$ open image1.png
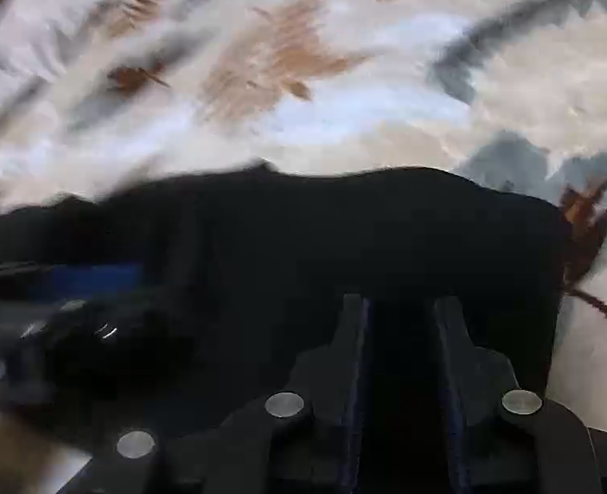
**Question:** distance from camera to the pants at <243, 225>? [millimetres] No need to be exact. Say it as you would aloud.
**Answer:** two hundred five millimetres

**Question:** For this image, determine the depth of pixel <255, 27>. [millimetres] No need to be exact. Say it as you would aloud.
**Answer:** three hundred eighty-eight millimetres

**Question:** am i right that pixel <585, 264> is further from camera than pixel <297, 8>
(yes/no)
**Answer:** no

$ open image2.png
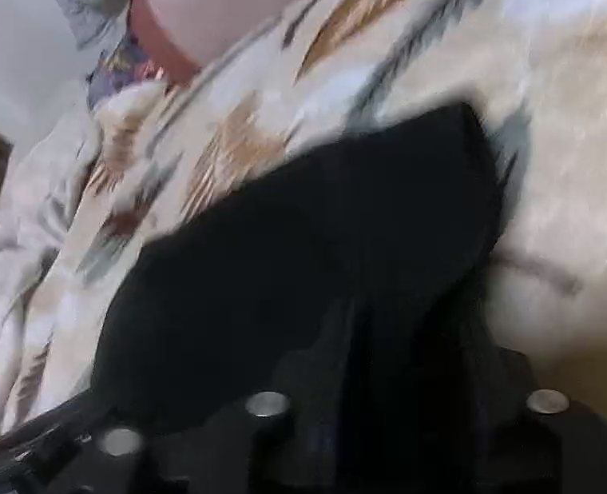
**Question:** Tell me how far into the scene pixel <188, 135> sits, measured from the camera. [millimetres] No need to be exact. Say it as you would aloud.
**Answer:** five hundred seventeen millimetres

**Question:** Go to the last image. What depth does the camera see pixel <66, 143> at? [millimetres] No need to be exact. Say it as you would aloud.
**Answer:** eight hundred seventy-six millimetres

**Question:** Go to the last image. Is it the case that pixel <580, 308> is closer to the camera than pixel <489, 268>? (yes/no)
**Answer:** yes

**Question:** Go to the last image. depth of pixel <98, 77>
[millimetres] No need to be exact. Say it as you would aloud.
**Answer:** eight hundred thirty-seven millimetres

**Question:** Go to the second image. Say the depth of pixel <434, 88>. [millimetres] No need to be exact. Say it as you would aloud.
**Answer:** two hundred fifty-three millimetres

